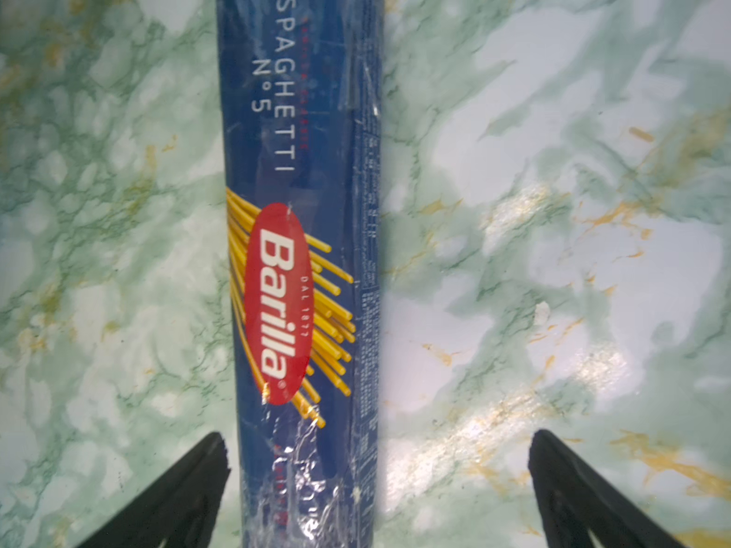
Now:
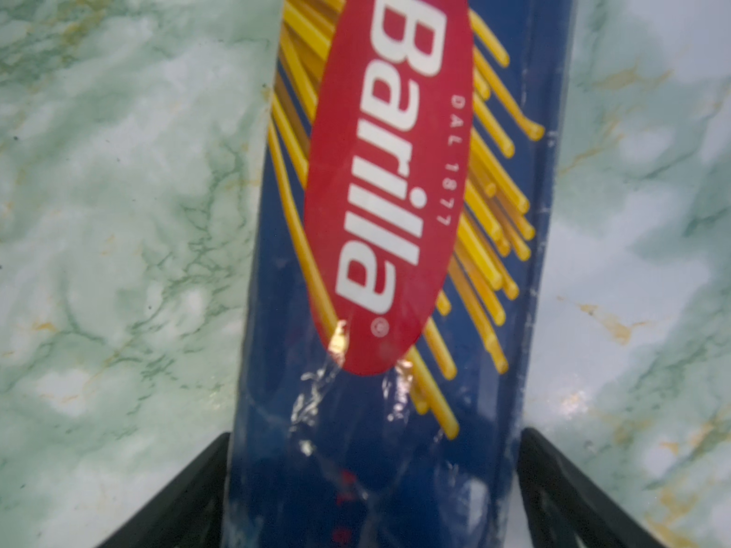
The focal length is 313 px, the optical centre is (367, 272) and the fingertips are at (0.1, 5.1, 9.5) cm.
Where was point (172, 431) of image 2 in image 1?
[221, 423]
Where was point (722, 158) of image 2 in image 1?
[495, 252]
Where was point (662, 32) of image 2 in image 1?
[455, 175]
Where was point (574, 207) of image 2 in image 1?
[413, 288]
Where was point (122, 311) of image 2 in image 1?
[186, 361]
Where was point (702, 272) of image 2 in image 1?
[489, 321]
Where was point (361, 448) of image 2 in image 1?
[281, 435]
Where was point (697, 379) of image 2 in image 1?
[491, 382]
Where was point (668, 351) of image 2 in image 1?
[473, 368]
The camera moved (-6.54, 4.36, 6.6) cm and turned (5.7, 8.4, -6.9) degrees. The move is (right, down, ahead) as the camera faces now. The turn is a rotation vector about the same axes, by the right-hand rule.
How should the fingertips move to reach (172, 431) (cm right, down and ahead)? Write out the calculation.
Match in image 1: (221, 423)
Lens distortion: small, but non-square pixels can throw off triangulation
Depth by eye ≈ 10.9 cm
Right of the camera ≈ -6.9 cm
Down from the camera ≈ 5.2 cm
Offset = (right, down, depth) - fingertips = (-6.9, 5.2, 10.9) - (0.1, 5.1, 9.5) = (-7.0, 0.1, 1.4) cm
Between the fingers? no
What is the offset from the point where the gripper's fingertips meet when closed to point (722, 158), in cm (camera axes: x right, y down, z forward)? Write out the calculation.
Match in image 1: (495, 252)
Lens distortion: small
With the camera's turn undone = (495, 252) rotated by (-5.7, -8.4, 6.9) degrees = (444, 295)
Parallax in x = 444 - 722 = -278 px
Pixels from centre = 444 - 367 = 77 px
Depth = (focal length × move right - pixels from centre × move ahead) / parallax = (313 × (-6.54) - 77 × 6.6) / (-278) = (-2047.02 - 508.2) / (-278) = -2555.22 / (-278) = 9.2 cm
Right of the camera ≈ 10.5 cm
Down from the camera ≈ -3.2 cm
Offset = (right, down, depth) - fingertips = (10.5, -3.2, 9.2) - (0.1, 5.1, 9.5) = (10.4, -8.3, -0.3) cm
Between the fingers? no
